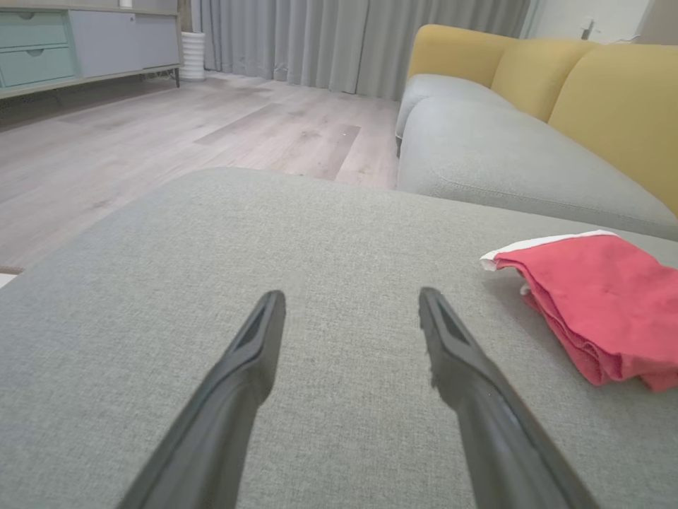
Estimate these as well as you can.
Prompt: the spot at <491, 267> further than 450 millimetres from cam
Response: no

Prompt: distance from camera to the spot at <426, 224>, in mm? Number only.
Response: 400

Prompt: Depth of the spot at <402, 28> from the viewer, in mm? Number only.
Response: 3306

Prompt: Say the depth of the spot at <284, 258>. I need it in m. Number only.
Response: 0.314

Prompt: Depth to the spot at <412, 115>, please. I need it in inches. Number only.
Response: 58.6

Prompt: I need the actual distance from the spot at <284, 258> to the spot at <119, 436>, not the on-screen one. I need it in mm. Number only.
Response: 177

